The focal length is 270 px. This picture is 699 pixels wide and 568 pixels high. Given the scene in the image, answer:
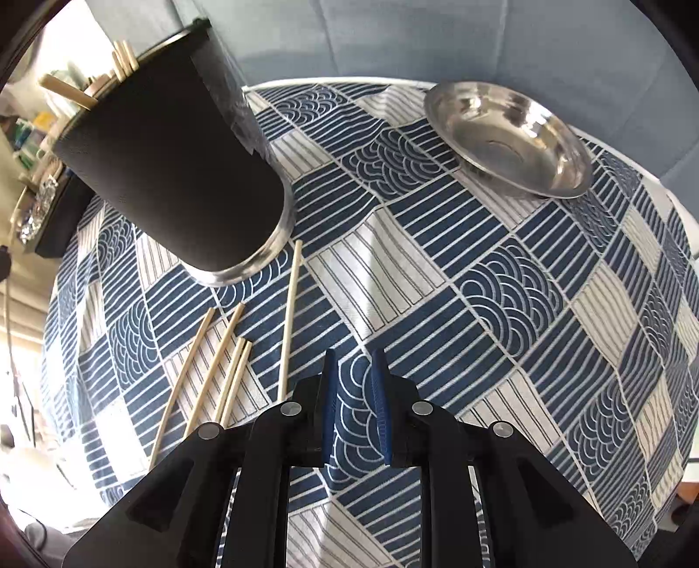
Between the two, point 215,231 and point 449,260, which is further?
point 449,260

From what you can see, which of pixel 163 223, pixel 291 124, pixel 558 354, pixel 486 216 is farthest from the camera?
pixel 291 124

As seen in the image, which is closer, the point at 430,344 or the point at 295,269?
the point at 430,344

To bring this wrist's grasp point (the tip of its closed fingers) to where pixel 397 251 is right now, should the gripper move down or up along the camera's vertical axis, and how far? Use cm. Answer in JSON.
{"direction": "up", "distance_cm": 6.4}

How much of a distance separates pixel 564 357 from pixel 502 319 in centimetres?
6.2

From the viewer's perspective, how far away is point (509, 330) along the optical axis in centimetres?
15.9

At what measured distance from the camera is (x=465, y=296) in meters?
0.170

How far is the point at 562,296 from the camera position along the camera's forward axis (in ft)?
0.525

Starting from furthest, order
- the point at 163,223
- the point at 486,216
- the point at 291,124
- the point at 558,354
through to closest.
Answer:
1. the point at 291,124
2. the point at 486,216
3. the point at 558,354
4. the point at 163,223

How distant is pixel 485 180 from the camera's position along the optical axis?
0.659 feet

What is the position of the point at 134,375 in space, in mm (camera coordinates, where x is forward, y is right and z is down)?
(178, -196, 78)

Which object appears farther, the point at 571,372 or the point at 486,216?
the point at 486,216

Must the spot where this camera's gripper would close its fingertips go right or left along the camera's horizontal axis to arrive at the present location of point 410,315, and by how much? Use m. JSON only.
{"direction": "right", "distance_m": 0.039}

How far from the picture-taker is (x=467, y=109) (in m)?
0.210

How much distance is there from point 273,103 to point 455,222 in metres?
0.271

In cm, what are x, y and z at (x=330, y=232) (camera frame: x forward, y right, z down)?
(19.9, -1.4, -4.4)

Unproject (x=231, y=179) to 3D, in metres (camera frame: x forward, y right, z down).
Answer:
(0.129, -0.065, -0.061)

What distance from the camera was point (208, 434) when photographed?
0.063 metres

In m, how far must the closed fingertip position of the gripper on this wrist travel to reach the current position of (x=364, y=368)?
0.037

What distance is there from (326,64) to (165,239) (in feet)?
0.961

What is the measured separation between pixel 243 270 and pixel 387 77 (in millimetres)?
290

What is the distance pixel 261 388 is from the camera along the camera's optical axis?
0.166 meters

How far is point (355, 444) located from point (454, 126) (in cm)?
27.8

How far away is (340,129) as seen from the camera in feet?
0.782

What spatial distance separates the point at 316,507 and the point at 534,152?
1.185 feet

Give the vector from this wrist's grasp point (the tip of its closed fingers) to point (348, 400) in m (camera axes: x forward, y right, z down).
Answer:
(0.028, -0.001, 0.032)

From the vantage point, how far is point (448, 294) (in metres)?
0.172
